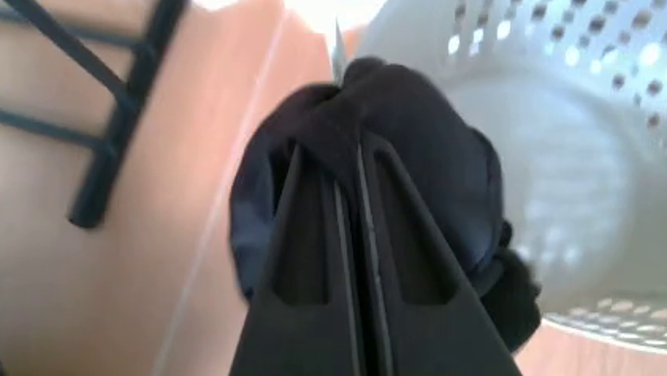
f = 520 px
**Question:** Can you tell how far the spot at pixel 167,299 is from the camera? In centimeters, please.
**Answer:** 71.1 centimeters.

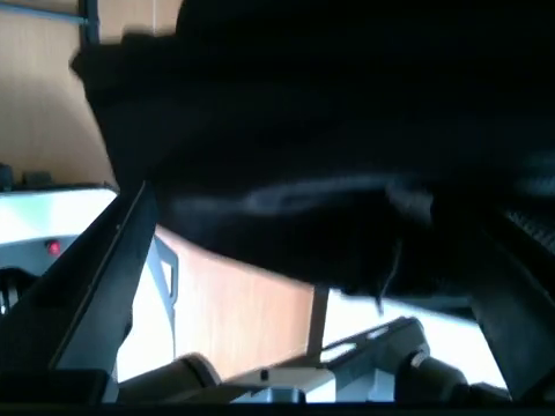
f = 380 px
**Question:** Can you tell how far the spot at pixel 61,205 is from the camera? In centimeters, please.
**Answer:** 82.3 centimeters.

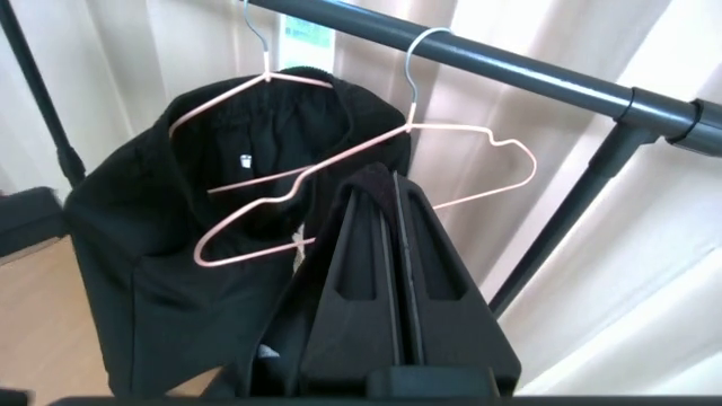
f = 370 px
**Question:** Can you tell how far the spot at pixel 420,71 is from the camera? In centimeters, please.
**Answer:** 55.0 centimeters.

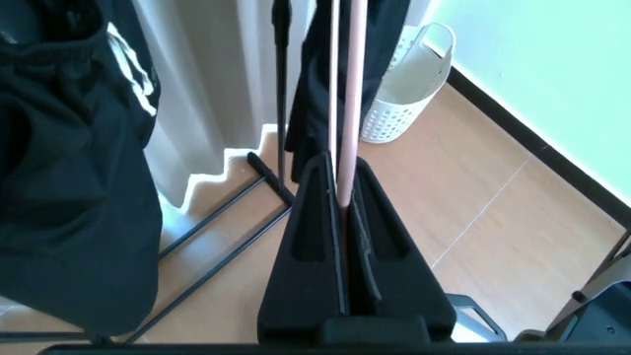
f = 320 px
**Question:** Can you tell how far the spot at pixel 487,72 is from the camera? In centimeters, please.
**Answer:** 142.6 centimeters.

